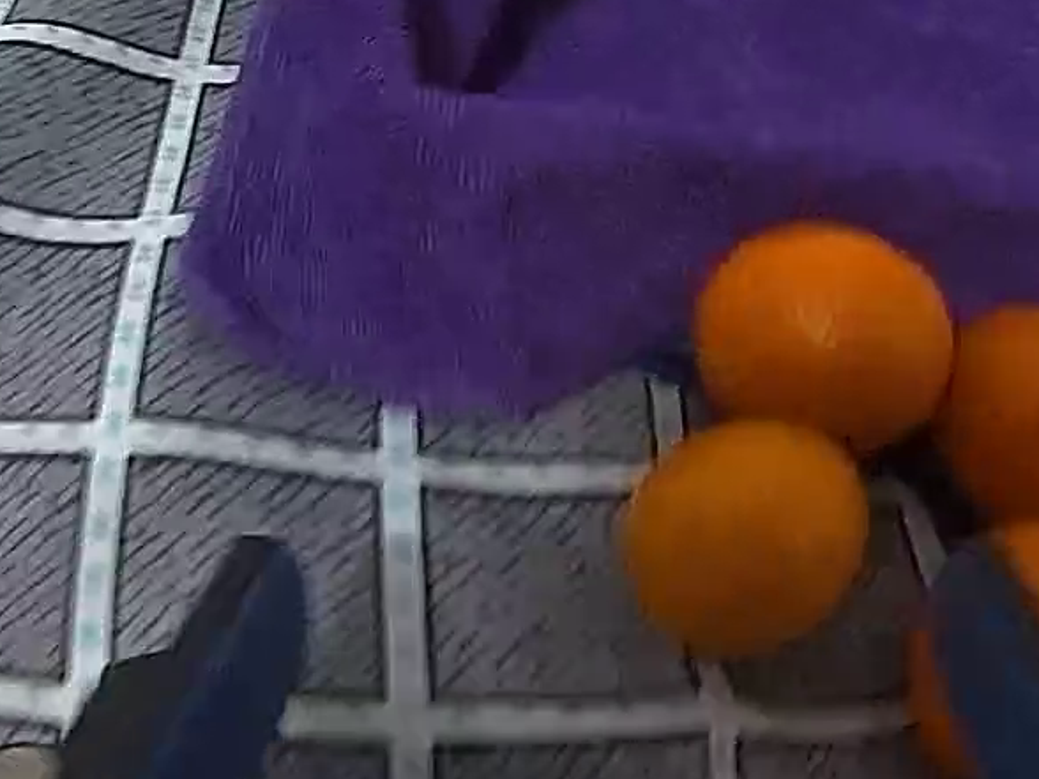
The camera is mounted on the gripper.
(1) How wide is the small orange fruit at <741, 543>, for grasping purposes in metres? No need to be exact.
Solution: 0.03 m
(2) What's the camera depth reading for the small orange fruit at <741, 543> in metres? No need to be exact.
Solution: 0.13 m
